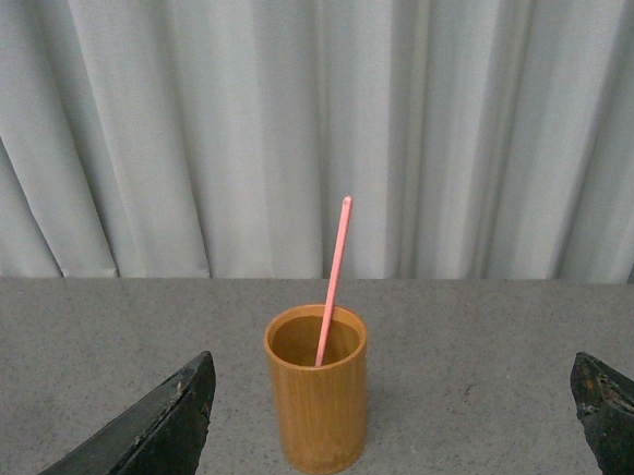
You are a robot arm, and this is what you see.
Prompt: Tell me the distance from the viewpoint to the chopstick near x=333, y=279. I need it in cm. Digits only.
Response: 36.9

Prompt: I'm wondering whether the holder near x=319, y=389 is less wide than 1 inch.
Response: No.

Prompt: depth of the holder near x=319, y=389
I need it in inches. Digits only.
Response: 12.7

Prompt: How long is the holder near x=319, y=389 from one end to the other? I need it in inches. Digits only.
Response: 5.8

